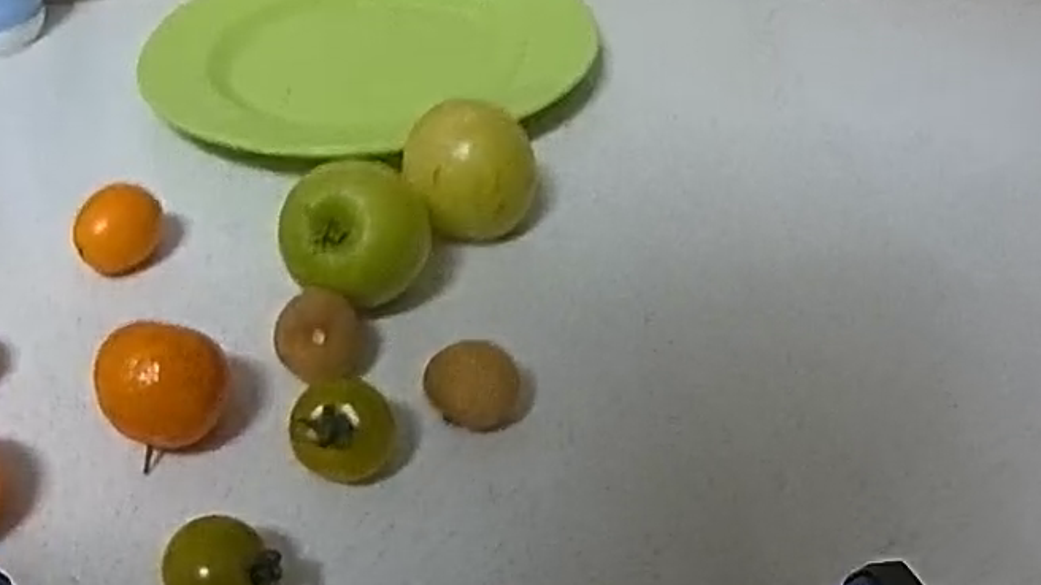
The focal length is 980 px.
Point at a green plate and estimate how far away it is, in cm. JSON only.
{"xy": [329, 54], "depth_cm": 48.4}
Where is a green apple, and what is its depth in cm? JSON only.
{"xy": [354, 233], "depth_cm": 31.2}
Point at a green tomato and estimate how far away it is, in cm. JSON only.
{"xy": [337, 427], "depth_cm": 26.3}
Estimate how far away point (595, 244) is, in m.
0.361
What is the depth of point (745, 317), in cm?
32.6
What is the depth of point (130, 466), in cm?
28.7
